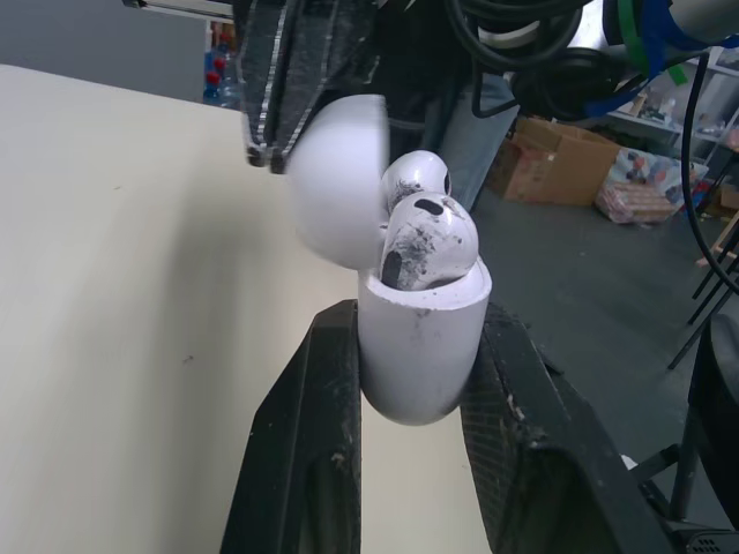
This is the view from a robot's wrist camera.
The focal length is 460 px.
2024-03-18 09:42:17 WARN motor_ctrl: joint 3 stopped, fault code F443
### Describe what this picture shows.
A black gripper holds a small white open earbud case with smudged white earbuds inside, above a pale table in a cluttered room.

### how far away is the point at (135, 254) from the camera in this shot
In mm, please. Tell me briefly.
Depth: 245 mm.

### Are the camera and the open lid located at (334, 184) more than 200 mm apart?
nope

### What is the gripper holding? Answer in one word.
Case

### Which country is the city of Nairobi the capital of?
Nairobi is the capital of Kenya.

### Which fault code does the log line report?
The log line reports fault code F443.

